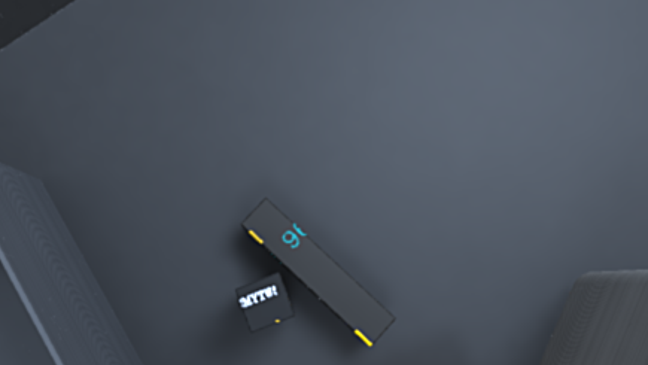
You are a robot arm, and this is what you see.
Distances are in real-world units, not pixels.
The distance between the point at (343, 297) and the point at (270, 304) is 5.5cm.
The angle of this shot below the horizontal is 80°.
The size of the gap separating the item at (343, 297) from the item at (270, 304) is 0.5cm.
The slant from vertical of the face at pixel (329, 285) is 90°.
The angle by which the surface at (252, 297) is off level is 0°.
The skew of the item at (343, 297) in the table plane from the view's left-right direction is 42°.
